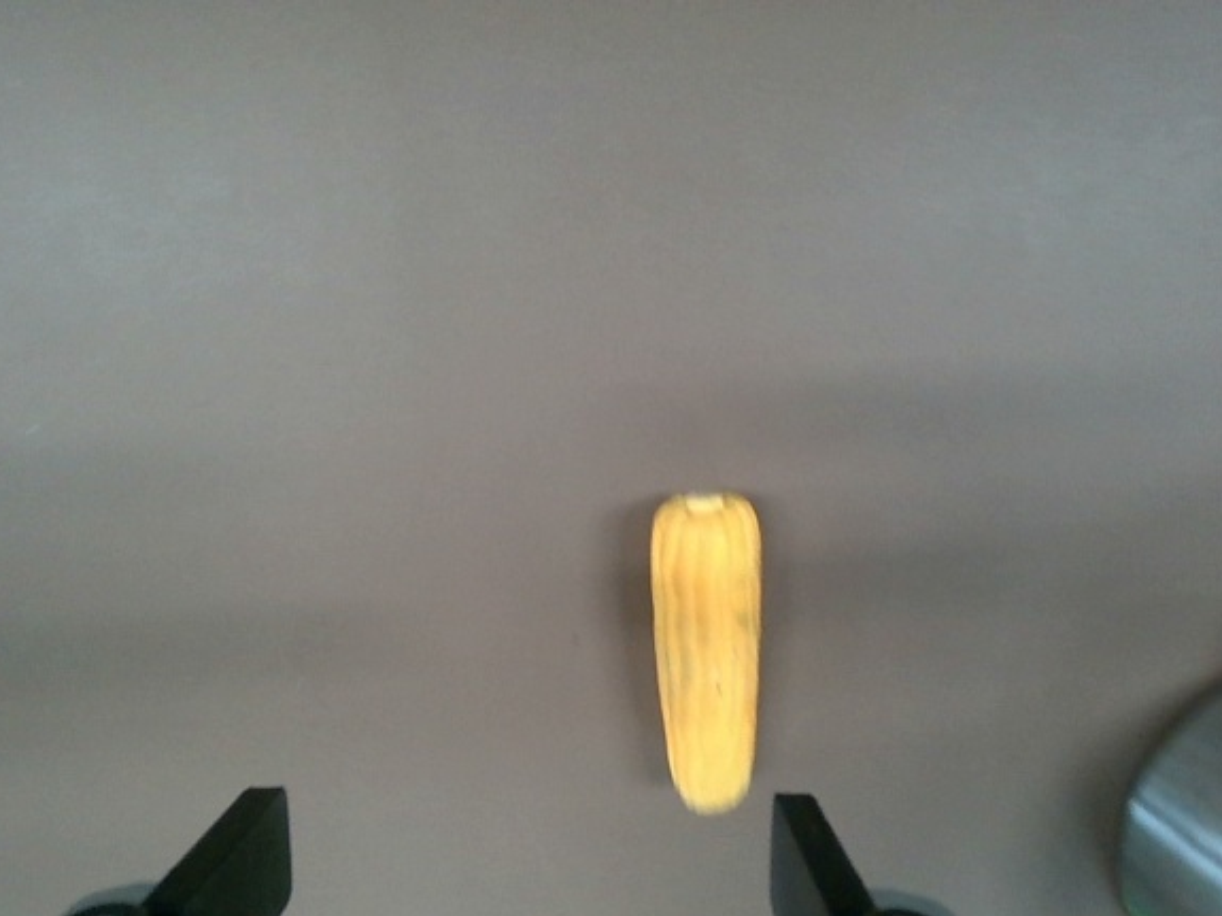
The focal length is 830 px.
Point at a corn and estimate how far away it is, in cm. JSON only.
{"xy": [706, 649], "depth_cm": 36.4}
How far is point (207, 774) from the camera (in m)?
0.421
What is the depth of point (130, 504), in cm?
38.5
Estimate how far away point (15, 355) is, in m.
0.366
